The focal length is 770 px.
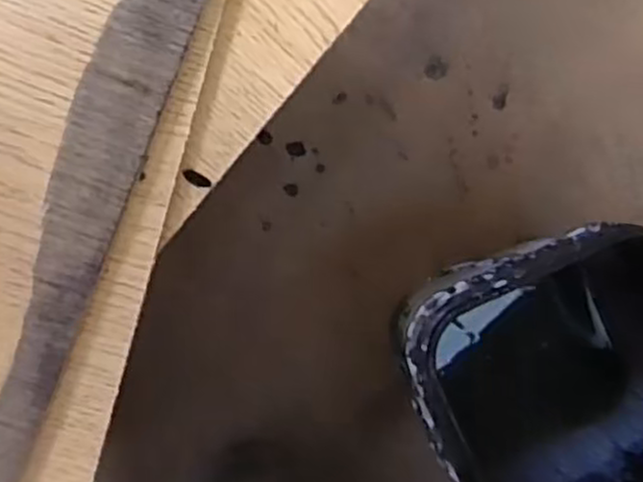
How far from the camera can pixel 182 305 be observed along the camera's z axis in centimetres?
71.0

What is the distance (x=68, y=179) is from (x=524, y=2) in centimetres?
47.5

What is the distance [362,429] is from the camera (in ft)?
2.301

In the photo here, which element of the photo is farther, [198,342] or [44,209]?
[198,342]

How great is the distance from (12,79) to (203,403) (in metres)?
0.374

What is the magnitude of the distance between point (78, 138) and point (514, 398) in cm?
46.8

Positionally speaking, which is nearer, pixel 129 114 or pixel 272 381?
pixel 129 114

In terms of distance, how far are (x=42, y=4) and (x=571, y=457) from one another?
1.800 feet

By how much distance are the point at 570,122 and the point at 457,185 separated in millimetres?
128

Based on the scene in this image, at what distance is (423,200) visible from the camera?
0.724 metres

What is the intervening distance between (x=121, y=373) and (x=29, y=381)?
0.168ft

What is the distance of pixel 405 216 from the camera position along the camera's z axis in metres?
0.722

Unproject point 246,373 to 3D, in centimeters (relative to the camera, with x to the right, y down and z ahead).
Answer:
(-6.9, 12.2, 71.3)

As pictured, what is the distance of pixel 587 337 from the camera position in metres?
0.724

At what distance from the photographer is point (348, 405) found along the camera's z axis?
70.5 cm

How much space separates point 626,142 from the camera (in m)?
0.744

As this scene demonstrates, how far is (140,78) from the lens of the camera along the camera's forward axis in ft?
1.428

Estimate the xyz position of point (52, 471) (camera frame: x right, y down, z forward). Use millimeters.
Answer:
(-158, 135, 454)

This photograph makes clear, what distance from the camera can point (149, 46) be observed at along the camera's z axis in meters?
0.433

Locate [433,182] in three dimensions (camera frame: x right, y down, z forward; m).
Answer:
(0.107, -0.055, 0.726)

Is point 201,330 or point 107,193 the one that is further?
point 201,330
